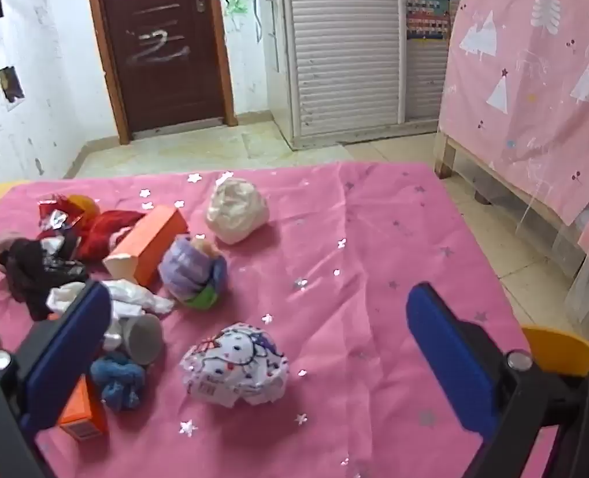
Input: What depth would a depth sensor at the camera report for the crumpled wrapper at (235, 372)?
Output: 0.6 ft.
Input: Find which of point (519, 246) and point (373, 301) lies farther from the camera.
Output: Point (519, 246).
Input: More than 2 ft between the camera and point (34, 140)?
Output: Yes.
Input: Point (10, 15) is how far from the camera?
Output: 3.7 ft.
